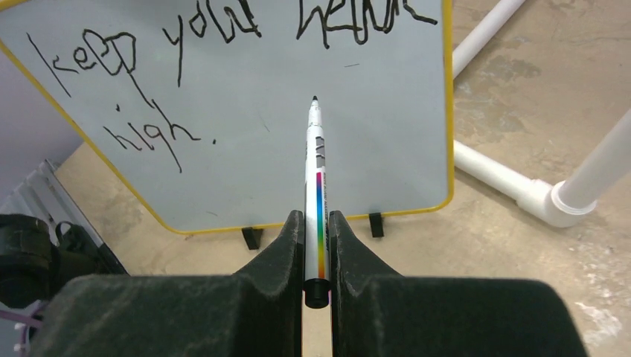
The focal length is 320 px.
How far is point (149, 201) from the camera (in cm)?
38.4
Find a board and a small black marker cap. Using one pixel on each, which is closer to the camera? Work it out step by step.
Board: pixel (182, 79), depth: about 26.6 cm
Small black marker cap: pixel (316, 285), depth: about 11.2 cm
Compare the depths: 11.2 < 26.6
Closer to the camera: small black marker cap
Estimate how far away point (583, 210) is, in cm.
27.3
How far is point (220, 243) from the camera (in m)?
0.42
